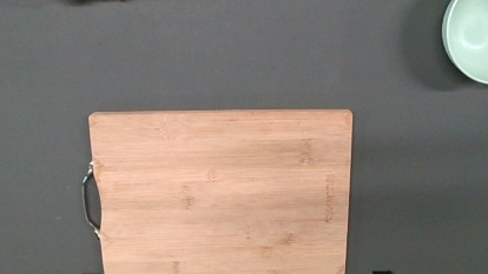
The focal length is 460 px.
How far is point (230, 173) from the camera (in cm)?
59.5
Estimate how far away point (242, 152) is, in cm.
59.0
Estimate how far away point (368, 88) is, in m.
0.592
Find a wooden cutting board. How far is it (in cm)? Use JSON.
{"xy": [215, 195], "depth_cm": 60.2}
